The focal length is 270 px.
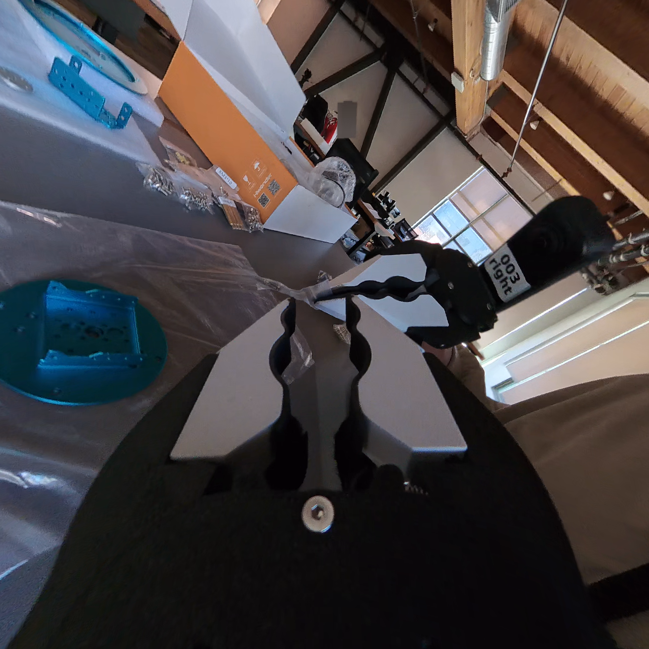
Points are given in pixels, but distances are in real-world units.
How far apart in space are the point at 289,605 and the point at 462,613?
0.025 m

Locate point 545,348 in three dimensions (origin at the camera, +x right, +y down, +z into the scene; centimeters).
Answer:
(365.1, 40.0, 450.7)

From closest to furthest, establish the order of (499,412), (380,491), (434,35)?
(380,491), (499,412), (434,35)

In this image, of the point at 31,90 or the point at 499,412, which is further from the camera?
the point at 499,412

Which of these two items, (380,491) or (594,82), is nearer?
(380,491)

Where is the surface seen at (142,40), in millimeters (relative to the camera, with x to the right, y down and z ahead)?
(-1858, -2906, 2785)

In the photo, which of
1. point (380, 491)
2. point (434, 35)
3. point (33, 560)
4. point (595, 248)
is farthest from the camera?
point (434, 35)

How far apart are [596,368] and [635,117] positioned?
112.48 inches

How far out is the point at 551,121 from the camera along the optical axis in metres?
3.746

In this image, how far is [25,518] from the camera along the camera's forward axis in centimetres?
9.9

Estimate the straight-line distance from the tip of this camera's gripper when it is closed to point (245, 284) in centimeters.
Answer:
16.9

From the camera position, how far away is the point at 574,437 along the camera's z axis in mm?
248

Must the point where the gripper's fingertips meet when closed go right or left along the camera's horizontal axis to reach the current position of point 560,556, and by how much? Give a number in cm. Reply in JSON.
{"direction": "right", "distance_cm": 4.2}

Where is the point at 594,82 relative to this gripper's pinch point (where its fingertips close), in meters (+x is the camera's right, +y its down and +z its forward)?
(3.168, -2.824, 3.043)

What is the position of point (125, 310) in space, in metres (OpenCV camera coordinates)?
(-0.127, -0.009, 0.174)

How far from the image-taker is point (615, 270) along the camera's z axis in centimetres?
436.9

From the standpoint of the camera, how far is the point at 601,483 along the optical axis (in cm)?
20.6

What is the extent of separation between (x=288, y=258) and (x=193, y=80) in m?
0.297

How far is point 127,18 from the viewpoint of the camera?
845mm

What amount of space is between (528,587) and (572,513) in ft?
0.786

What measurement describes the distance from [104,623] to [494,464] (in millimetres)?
74

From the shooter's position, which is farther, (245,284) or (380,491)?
(245,284)

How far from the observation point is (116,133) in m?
0.282

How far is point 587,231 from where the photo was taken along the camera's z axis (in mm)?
159

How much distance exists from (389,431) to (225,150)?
481 millimetres

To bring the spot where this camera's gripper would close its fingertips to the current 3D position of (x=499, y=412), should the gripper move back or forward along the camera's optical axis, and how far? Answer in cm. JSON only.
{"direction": "forward", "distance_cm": 18.6}

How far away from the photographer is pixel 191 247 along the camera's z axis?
265 millimetres
